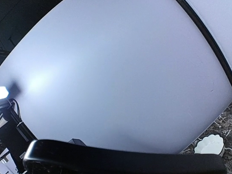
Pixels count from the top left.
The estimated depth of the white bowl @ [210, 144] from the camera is 50 cm.
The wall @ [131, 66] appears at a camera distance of 63 cm.
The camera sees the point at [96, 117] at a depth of 64 cm.
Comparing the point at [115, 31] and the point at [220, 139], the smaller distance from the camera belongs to the point at [220, 139].
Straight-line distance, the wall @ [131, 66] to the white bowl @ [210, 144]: 49 cm.
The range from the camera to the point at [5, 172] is 230 cm.
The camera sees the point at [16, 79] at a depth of 62 cm.
